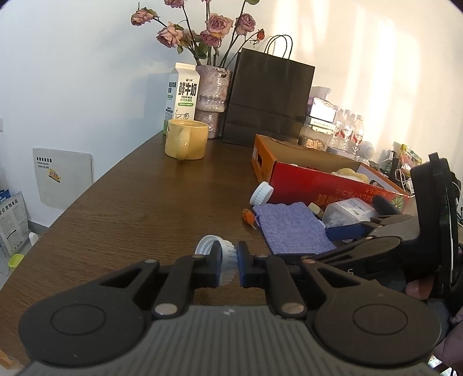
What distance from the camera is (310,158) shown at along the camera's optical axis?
54.4 centimetres

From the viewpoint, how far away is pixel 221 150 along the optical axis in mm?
592

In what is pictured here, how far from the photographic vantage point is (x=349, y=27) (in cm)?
60.4

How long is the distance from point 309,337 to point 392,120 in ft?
3.690

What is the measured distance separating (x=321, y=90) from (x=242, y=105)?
29.2 cm

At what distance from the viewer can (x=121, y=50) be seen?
63.2 cm

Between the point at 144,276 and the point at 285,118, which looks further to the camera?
the point at 285,118

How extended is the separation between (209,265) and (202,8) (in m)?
0.876

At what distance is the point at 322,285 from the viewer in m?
0.069

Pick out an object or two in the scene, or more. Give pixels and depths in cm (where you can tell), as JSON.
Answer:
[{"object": "dark wooden table", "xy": [145, 208], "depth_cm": 27.1}, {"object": "white ribbed bottle cap", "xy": [225, 254]}]

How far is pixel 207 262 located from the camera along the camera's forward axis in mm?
98

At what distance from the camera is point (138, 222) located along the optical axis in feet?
0.794

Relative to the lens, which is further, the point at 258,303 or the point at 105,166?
the point at 105,166

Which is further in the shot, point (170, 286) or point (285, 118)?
point (285, 118)

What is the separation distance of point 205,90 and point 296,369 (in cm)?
69.1

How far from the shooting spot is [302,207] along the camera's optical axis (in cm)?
31.9

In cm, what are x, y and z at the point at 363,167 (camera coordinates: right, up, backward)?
(38.1, 7.6, -53.4)

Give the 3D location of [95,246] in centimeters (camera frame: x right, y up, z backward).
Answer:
(-14.0, -5.5, -18.8)
